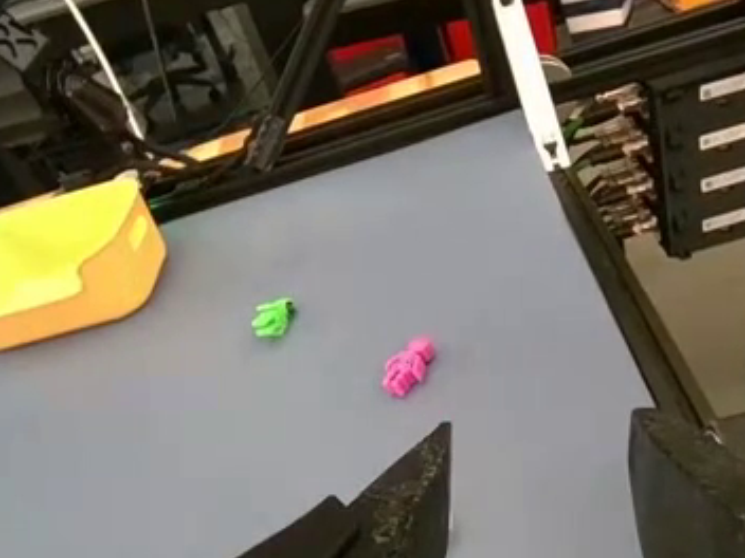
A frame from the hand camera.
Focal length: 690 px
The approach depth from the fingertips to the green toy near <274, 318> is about 11.3 inches.
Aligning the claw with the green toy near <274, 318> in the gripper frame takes 4.8 inches to the left and 3.1 inches down.
